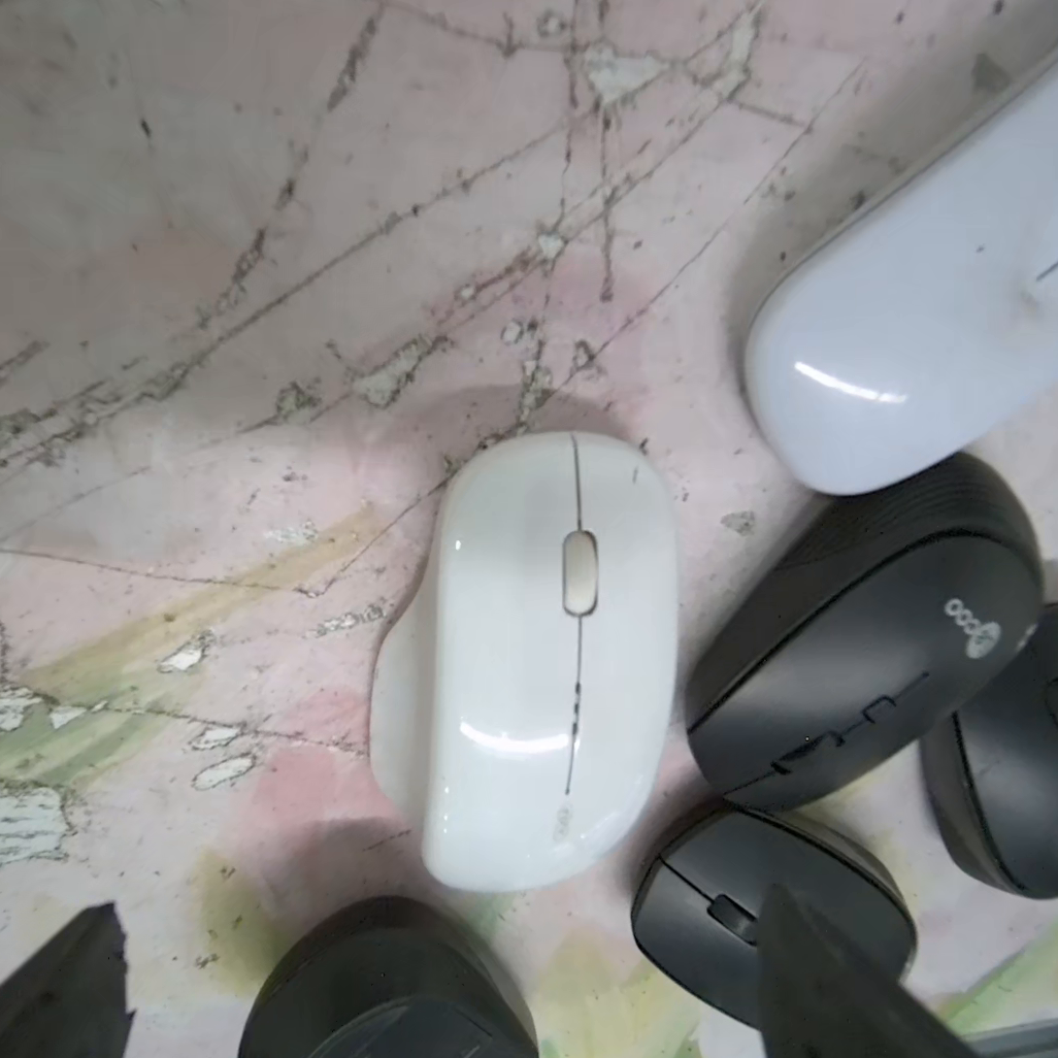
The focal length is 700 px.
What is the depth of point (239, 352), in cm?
13.5
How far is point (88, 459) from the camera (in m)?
0.136
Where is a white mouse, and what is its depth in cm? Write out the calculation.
Pixel: (531, 649)
Edges: (512, 890), (538, 434)
Apparent size = √((538 − 512)² + (890 − 434)²) = 457 px
Physical size ≈ 9.9 cm
Depth = focal length × physical size ÷ apparent size = 700 × 9.9 ÷ 457 = 15.2 cm
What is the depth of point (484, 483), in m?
0.138
